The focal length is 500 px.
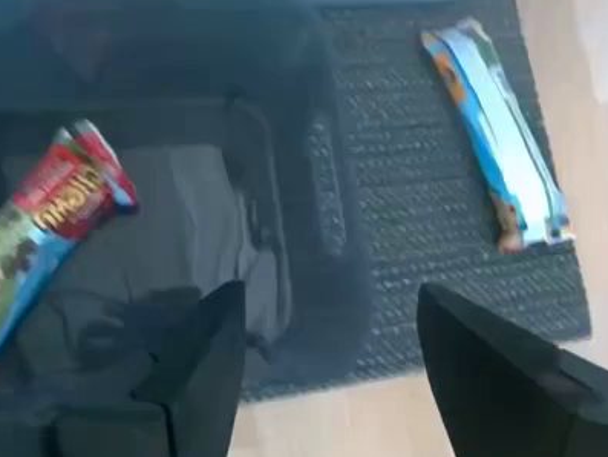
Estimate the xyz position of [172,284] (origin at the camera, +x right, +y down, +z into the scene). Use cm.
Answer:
(-6.1, 2.6, 22.7)

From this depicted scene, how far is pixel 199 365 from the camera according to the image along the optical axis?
2.87 inches

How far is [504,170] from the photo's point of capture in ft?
0.865

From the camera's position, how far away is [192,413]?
7.3 centimetres

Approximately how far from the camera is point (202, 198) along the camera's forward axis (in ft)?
0.779

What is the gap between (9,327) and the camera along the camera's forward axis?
194mm

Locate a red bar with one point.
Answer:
[0, 273]

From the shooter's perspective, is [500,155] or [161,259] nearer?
[161,259]

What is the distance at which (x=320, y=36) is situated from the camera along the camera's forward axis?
183 mm

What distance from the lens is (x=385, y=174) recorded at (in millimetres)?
265

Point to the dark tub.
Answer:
(307, 190)

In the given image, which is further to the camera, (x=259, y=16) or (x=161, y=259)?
(x=161, y=259)

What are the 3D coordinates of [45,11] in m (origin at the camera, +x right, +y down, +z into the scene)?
(-0.120, -0.100, 0.225)

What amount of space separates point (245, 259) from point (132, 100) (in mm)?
94

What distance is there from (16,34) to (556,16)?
0.307 metres

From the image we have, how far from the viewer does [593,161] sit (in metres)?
0.302

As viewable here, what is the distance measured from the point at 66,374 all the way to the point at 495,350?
0.628 ft

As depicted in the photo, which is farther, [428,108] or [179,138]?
[428,108]

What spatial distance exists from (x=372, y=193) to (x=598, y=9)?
0.204 m
